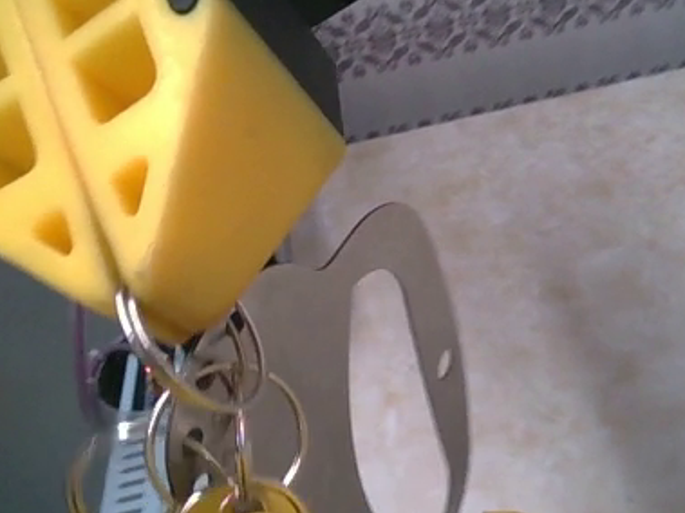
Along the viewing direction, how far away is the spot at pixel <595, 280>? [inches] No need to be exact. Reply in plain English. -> Around 20 inches.
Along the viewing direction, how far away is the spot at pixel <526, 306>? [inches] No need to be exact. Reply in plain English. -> Around 19 inches.
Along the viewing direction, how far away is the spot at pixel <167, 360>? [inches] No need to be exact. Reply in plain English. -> Around 3 inches.
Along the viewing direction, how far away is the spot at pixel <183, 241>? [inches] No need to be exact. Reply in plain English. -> Around 3 inches.
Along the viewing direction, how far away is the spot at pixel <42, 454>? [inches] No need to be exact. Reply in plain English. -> Around 19 inches.
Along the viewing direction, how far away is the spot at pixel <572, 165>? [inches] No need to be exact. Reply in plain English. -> Around 24 inches.
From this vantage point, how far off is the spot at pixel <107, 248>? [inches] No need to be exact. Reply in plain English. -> Estimated at 3 inches.
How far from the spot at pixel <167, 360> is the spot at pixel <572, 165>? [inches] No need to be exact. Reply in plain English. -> My estimate is 23 inches.
